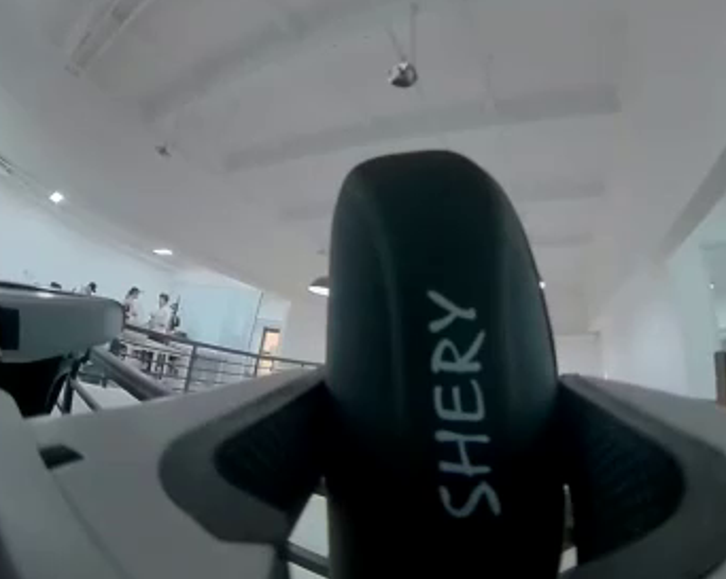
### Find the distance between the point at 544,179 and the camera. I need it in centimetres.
The depth is 355.1cm.

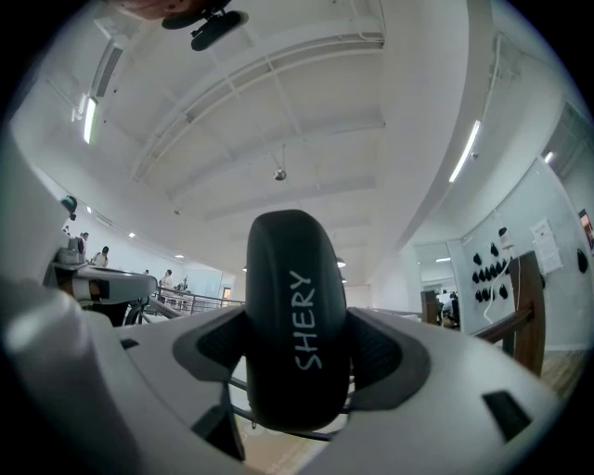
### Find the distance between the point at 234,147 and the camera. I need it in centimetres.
The depth is 226.4cm.

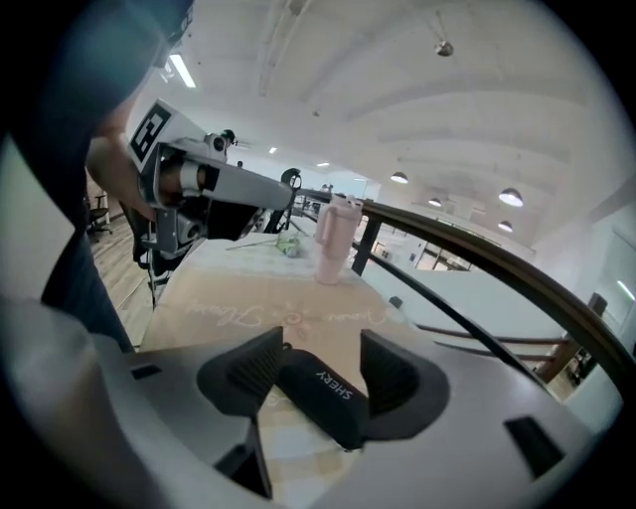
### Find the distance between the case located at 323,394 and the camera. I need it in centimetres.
The depth is 13.6cm.

